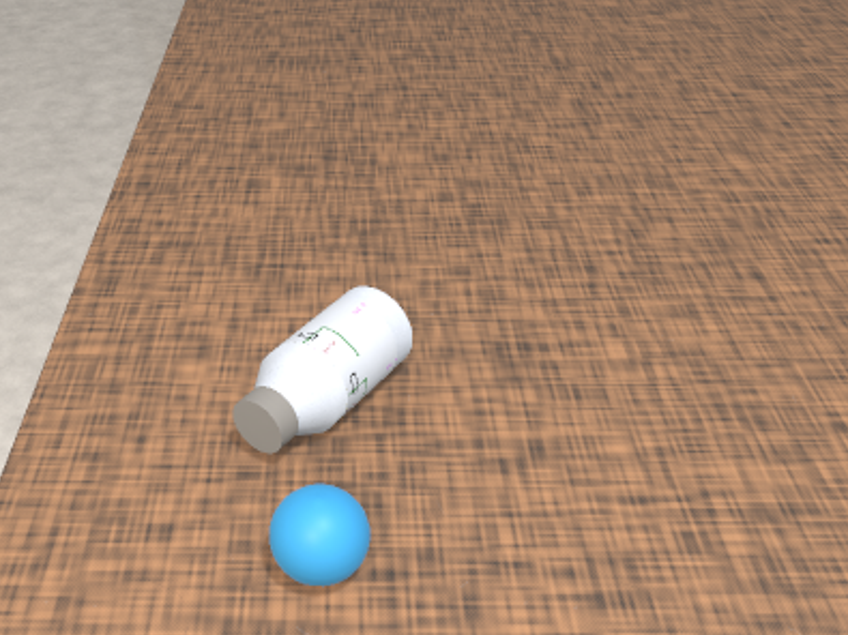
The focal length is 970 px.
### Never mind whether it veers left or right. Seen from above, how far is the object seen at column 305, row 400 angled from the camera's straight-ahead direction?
29°

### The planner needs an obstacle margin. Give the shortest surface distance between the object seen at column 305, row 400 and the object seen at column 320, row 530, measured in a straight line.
4cm

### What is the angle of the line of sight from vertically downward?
55°

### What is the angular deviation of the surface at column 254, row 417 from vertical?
1°

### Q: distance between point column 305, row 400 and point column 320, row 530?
9cm

